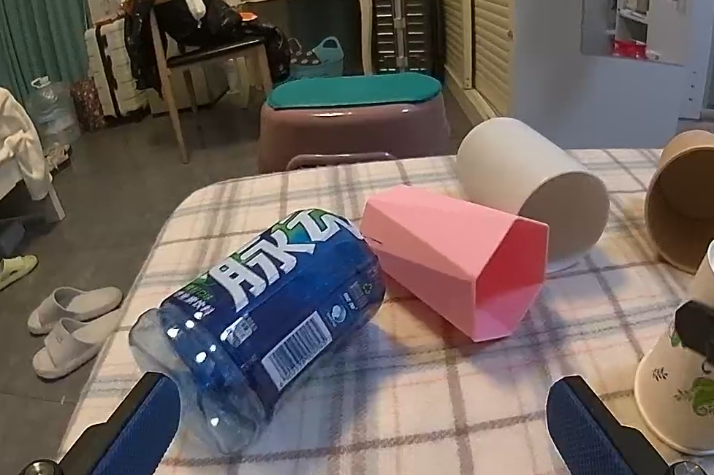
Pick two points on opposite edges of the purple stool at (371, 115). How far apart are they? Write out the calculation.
Physical span: about 31.7 cm
Edges: (260, 127), (445, 108)
Apparent span = sqrt((445 - 260)^2 + (127 - 108)^2) = 186 px
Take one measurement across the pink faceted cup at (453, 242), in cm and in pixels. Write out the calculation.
Physical span: about 5.7 cm
Edges: (433, 311), (466, 201)
Apparent span = sqrt((466 - 433)^2 + (311 - 201)^2) = 115 px
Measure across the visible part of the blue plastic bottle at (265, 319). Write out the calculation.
Physical span: about 5.9 cm
Edges: (219, 262), (306, 369)
Apparent span = sqrt((306 - 219)^2 + (369 - 262)^2) = 138 px
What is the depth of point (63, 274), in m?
1.19
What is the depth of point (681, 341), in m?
0.14
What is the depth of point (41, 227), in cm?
146.1
